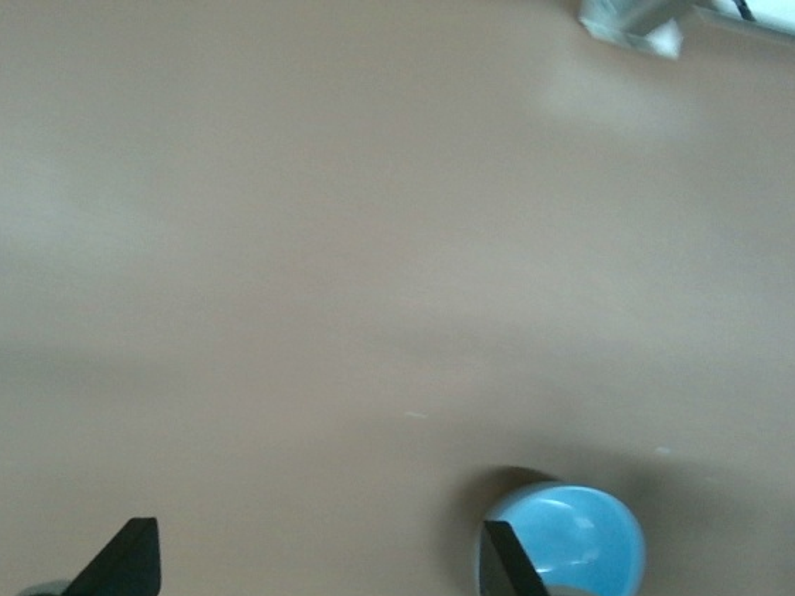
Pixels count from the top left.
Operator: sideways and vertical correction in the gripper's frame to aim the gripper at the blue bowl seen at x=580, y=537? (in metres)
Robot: Right 0.202 metres, down 0.126 metres
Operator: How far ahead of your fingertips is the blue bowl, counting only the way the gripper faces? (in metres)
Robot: 0.288 metres
